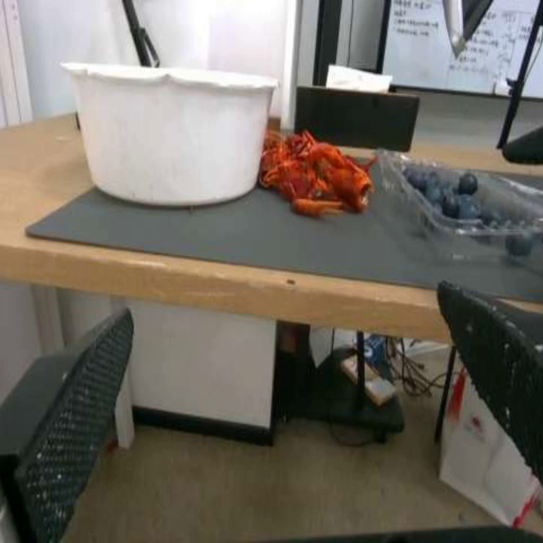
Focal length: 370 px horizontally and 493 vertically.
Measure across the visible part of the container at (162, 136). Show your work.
True size ≈ 17.7 cm
Edge pixels: (82, 132), (262, 141)
Apparent size = sqrt((262 - 82)^2 + (141 - 132)^2) = 180 px
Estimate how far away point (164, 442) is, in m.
1.17
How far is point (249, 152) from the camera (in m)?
0.37
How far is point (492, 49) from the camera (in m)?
2.19
